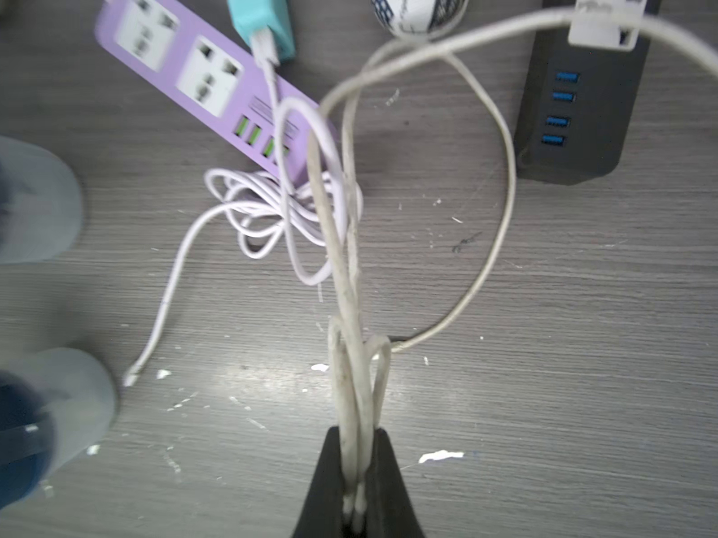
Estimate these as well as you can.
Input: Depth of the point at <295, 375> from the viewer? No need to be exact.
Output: In camera coordinates, the point at <295, 375> has a depth of 0.24 meters.
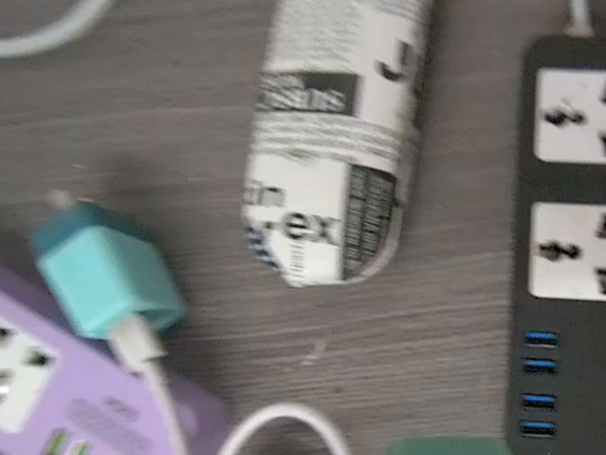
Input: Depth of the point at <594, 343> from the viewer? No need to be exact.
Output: In camera coordinates, the point at <594, 343> has a depth of 0.20 meters.
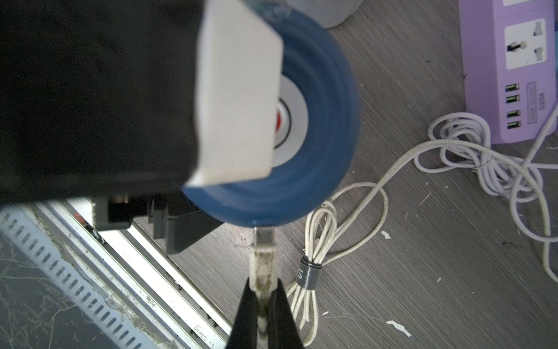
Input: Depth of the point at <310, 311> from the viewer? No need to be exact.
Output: In camera coordinates, the point at <310, 311> has a depth of 0.23 meters.
